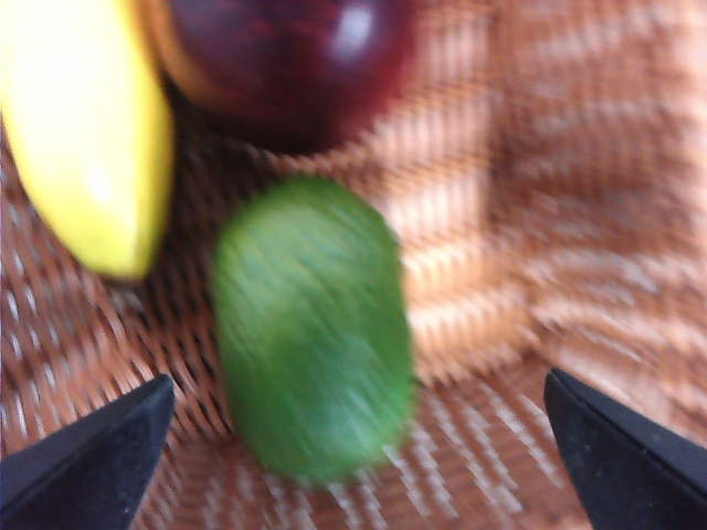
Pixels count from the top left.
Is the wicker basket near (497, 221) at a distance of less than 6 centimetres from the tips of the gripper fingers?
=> No.
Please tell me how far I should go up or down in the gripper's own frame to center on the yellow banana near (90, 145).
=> 5.6 centimetres up.
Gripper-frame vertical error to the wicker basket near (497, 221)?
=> 2.2 centimetres up.
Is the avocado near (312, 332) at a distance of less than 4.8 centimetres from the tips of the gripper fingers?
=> Yes.
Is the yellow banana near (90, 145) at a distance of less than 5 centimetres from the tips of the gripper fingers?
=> No.
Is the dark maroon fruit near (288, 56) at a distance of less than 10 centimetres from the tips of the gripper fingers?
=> Yes.
